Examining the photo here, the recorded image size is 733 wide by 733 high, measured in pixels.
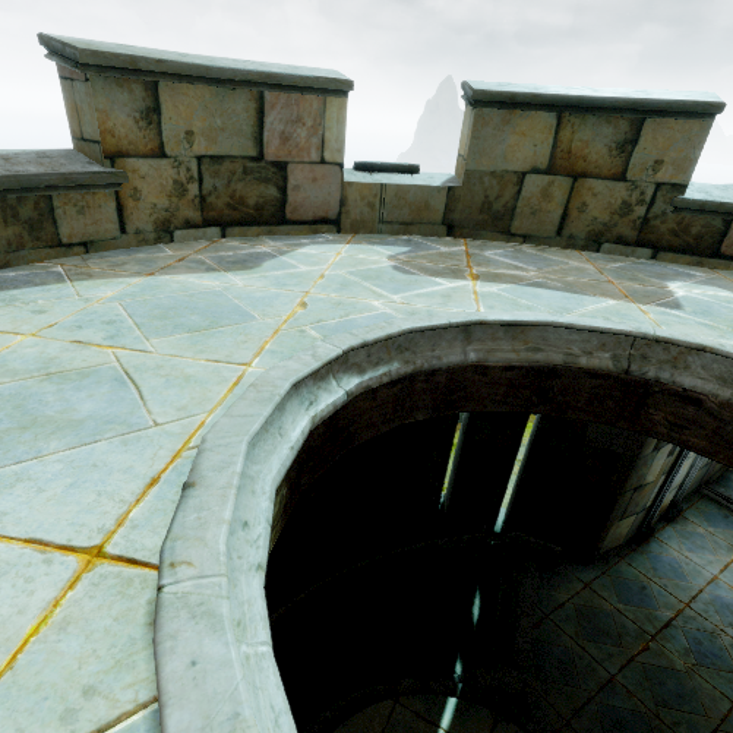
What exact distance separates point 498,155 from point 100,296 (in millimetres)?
4193

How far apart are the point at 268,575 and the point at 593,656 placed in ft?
15.5

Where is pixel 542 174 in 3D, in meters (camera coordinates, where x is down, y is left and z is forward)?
(-2.01, -1.84, 5.25)

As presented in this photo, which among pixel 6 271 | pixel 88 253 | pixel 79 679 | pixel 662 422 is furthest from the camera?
pixel 88 253

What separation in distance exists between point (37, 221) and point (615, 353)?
4275 mm

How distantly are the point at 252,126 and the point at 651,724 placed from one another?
24.8 ft

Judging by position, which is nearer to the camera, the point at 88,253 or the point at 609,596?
the point at 88,253

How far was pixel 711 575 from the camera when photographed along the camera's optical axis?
7144mm

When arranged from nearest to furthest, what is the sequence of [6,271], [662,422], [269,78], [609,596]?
[662,422] → [6,271] → [269,78] → [609,596]

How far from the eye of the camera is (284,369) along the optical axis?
87.5 inches

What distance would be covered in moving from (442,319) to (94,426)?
2.04 m

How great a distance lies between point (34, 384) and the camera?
2023mm

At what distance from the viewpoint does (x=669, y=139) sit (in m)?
4.84

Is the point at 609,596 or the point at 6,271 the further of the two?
the point at 609,596

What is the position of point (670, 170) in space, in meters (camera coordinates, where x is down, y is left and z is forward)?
(-1.90, -2.96, 4.93)

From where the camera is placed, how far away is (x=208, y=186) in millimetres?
4488

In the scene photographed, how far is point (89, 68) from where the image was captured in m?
3.54

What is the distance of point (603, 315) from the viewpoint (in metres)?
3.51

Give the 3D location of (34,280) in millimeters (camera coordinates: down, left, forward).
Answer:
(-606, 2364, 3239)

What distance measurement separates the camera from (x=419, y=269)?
4242 millimetres

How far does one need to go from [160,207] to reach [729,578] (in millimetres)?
9105

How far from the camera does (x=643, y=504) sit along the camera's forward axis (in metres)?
6.93

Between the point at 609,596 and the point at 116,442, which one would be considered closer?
the point at 116,442
